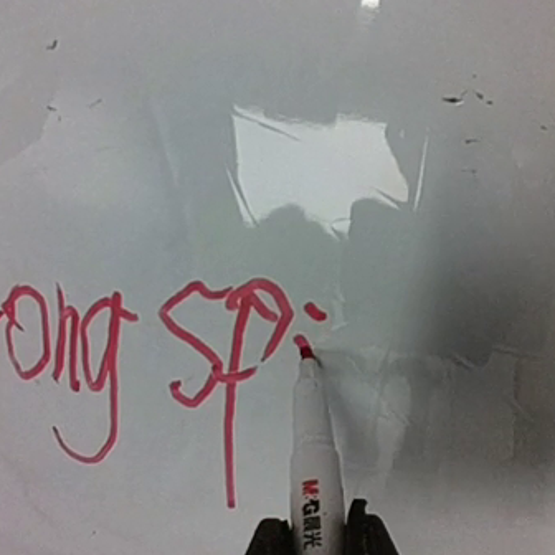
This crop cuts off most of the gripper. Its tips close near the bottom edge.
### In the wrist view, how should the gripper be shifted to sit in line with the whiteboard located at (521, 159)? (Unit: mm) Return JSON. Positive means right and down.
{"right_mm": 44, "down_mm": -52}

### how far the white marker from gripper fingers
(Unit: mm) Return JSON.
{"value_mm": 10}

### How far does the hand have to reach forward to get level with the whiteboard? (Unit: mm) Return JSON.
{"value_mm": 57}

